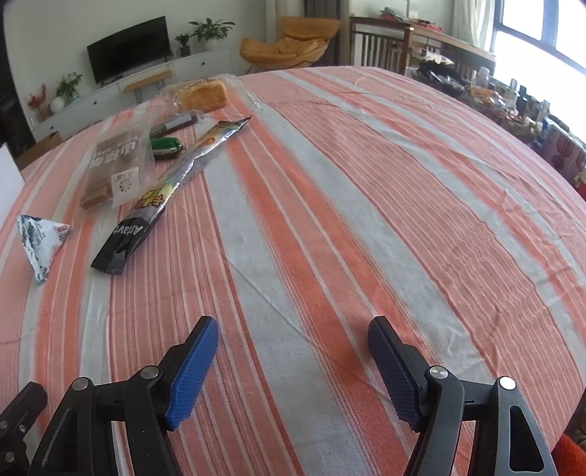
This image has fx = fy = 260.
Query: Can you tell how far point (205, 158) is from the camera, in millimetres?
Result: around 235 millimetres
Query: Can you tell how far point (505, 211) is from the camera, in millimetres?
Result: around 179 millimetres
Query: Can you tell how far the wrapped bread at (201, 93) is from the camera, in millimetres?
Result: around 301 millimetres
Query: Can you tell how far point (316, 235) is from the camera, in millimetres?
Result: around 163 millimetres
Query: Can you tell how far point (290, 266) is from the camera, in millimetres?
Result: around 147 millimetres
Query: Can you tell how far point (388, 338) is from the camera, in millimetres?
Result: around 92 millimetres
